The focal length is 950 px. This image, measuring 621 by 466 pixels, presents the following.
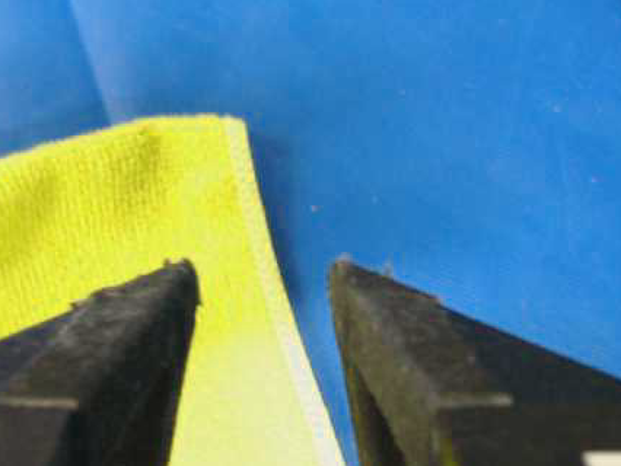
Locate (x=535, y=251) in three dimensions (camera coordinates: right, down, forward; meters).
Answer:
(0.069, 0.006, 0.293)

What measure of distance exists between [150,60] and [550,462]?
23.1cm

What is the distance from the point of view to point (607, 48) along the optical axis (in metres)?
0.320

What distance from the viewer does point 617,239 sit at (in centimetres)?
29.9

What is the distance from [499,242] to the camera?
0.291m

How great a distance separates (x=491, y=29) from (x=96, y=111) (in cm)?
13.1

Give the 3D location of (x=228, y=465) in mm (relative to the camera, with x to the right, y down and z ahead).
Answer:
(-22, 62, 252)

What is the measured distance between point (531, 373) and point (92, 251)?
0.598ft

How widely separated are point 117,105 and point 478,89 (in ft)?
0.376

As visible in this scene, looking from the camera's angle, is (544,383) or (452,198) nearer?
(544,383)

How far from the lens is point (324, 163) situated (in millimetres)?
288

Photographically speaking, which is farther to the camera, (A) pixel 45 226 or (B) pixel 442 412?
(A) pixel 45 226

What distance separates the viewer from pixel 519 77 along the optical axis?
31.0cm

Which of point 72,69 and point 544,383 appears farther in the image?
point 72,69

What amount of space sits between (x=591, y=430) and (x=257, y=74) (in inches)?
8.84

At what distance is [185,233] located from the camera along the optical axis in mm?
266

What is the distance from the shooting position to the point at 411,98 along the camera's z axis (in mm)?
300

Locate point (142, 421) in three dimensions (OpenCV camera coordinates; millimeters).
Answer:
(-22, 25, 125)

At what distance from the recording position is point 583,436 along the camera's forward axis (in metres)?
0.081

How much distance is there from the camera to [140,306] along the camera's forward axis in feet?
0.395

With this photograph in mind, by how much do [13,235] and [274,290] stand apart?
0.073m
